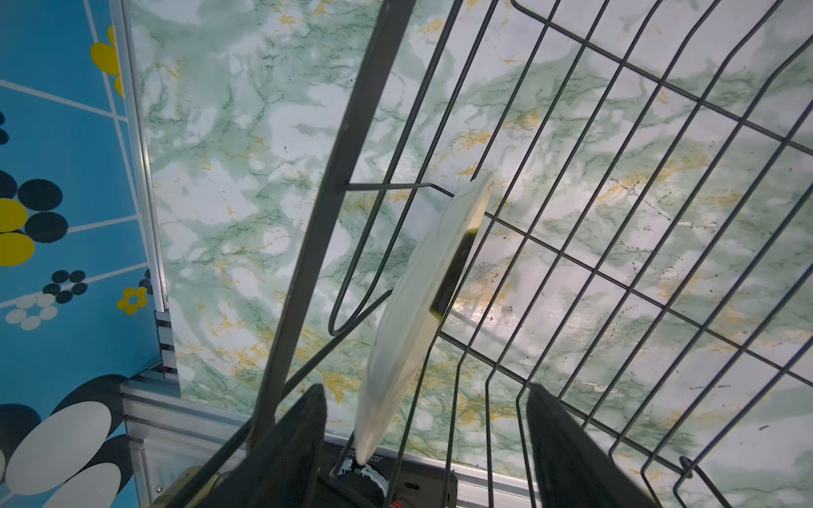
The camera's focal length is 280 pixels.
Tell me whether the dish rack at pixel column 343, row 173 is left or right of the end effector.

Left

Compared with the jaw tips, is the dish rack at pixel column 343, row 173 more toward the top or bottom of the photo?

Top

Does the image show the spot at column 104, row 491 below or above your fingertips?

Below

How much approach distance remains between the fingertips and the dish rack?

3.0 centimetres

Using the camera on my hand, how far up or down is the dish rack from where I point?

Up by 6.3 centimetres

